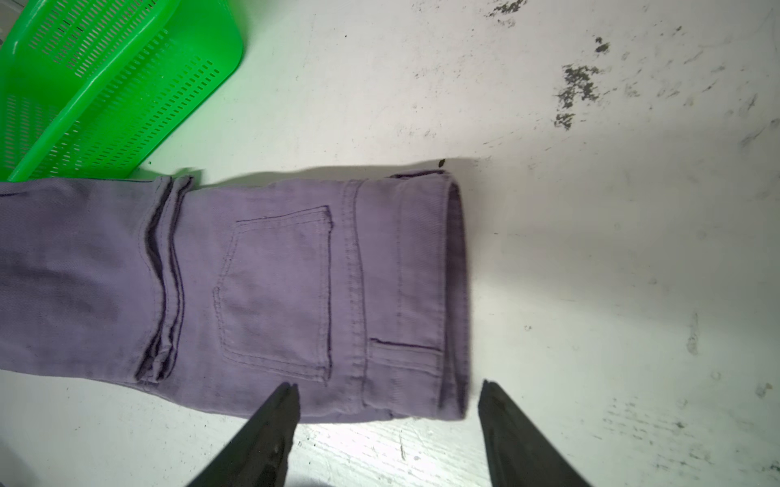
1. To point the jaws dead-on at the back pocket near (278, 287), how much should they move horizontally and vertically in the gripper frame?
Left 89 mm; down 48 mm
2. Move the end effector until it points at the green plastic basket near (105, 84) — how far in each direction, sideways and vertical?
Left 271 mm; up 94 mm
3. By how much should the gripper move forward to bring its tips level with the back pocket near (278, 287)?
125 mm
